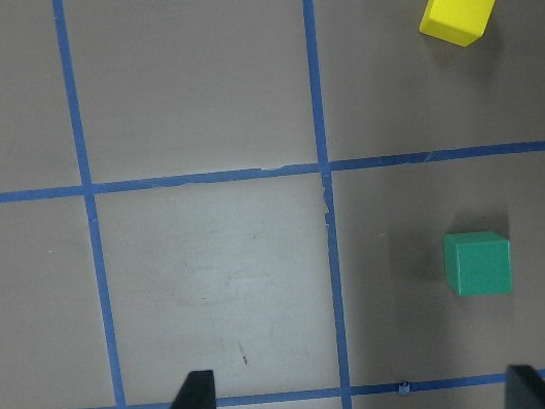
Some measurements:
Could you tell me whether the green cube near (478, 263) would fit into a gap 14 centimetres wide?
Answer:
Yes.
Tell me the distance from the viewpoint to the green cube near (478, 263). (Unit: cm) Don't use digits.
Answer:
Forty-three centimetres.
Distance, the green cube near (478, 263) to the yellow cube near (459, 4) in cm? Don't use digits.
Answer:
Twenty-three centimetres.
